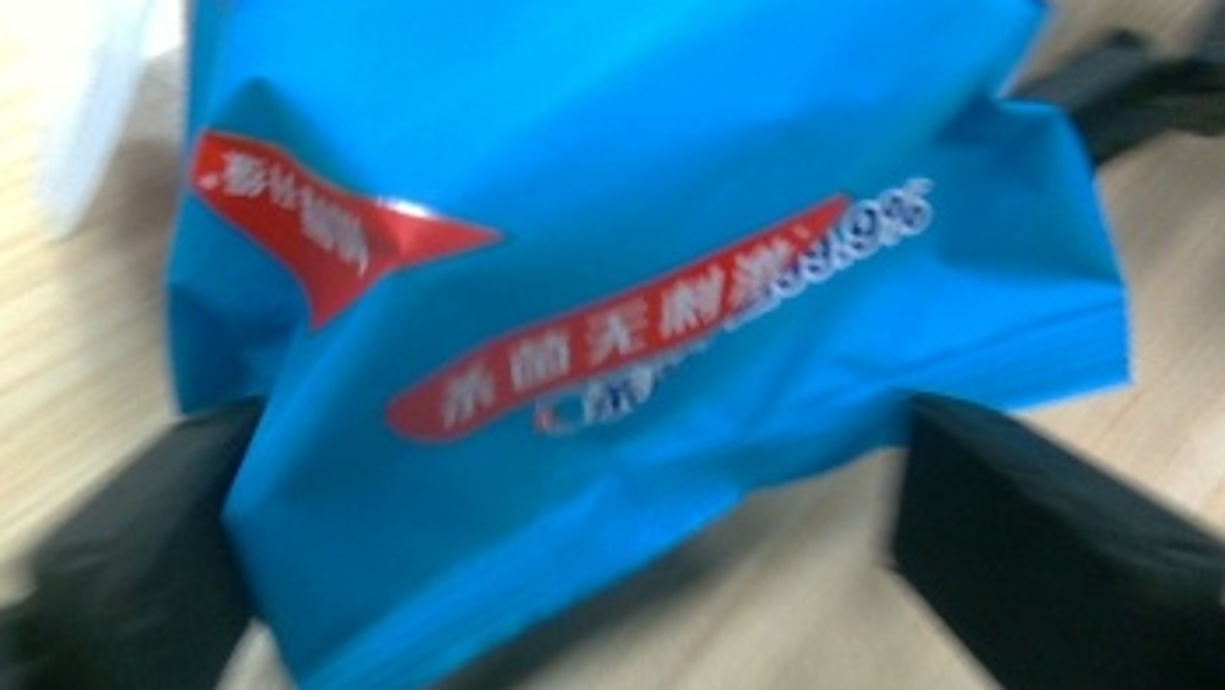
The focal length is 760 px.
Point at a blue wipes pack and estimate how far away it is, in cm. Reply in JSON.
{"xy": [621, 215], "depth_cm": 6.7}
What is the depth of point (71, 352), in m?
0.14
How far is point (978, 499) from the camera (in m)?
0.07
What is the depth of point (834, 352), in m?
0.08
